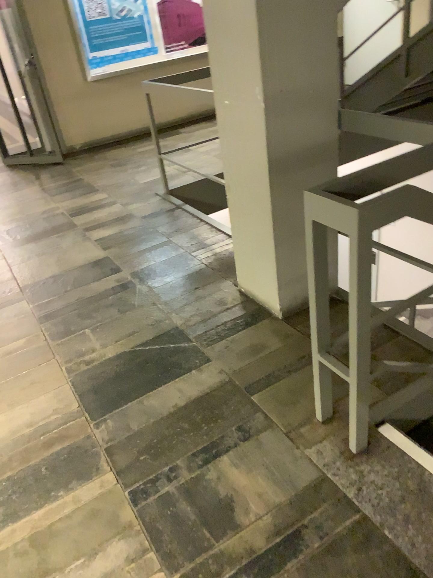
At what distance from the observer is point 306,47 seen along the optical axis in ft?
6.04

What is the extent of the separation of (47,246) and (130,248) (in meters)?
0.69

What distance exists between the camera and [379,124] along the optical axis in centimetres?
186

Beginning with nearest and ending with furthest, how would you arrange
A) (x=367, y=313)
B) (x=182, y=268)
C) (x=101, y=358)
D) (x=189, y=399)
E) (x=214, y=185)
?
(x=367, y=313) < (x=189, y=399) < (x=101, y=358) < (x=182, y=268) < (x=214, y=185)

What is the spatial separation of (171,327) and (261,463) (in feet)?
3.07

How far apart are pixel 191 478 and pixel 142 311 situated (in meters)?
1.11

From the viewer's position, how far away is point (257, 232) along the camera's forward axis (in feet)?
7.31

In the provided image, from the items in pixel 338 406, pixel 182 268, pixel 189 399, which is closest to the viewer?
pixel 338 406

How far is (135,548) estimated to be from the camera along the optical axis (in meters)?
1.44

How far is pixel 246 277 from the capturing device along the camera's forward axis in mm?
2494

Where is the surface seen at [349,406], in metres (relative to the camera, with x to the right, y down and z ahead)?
(0.43, 0.40, 1.54)

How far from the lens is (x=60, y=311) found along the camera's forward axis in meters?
2.68

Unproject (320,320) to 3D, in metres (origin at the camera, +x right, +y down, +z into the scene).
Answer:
(0.35, 0.13, 1.59)

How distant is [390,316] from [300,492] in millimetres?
920

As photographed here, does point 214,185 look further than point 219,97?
Yes

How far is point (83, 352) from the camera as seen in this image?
2332 millimetres

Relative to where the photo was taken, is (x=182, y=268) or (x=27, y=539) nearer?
(x=27, y=539)

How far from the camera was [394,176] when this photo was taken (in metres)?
1.44

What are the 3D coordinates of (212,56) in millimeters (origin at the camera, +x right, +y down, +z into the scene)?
(-15, -946, 2006)

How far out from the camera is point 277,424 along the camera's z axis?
1.79 metres

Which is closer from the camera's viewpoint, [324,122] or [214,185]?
[324,122]

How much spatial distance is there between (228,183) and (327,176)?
1.61 feet

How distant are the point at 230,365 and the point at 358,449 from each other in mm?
662
